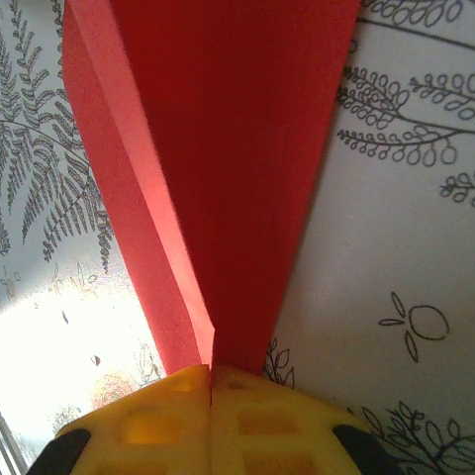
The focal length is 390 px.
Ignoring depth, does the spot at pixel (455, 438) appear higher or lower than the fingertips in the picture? Lower
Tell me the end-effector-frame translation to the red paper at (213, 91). Right by 0.000 metres, then up by 0.066 metres, then forward by 0.008 metres
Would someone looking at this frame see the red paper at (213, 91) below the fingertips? No
